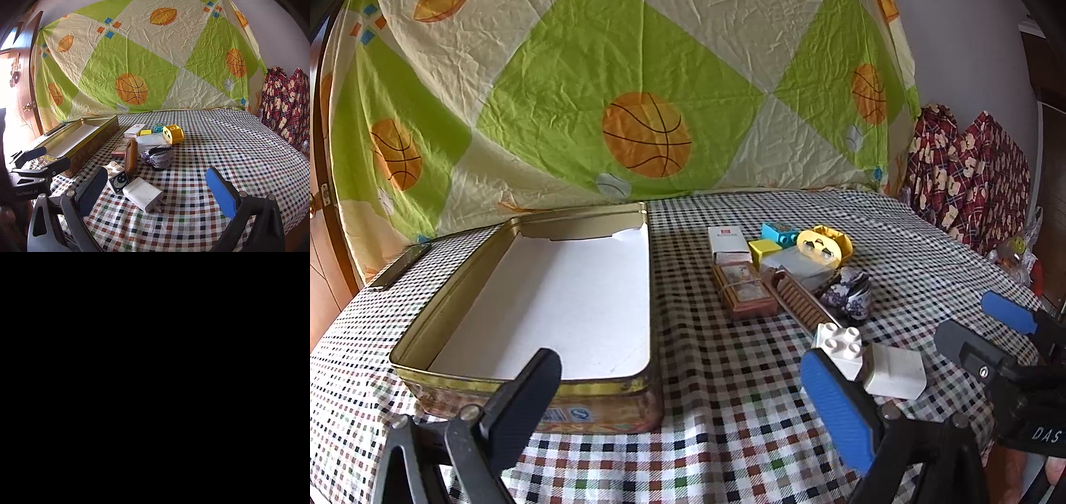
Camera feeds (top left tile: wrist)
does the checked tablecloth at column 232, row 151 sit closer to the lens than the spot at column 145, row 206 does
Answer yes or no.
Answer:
no
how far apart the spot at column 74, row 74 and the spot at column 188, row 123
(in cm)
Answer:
63.2 centimeters
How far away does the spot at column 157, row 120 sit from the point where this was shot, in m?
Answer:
0.483 meters
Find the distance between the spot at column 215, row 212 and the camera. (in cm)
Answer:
11.9 centimeters
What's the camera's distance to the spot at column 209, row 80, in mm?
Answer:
488 millimeters
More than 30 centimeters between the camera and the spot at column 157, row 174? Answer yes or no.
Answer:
no
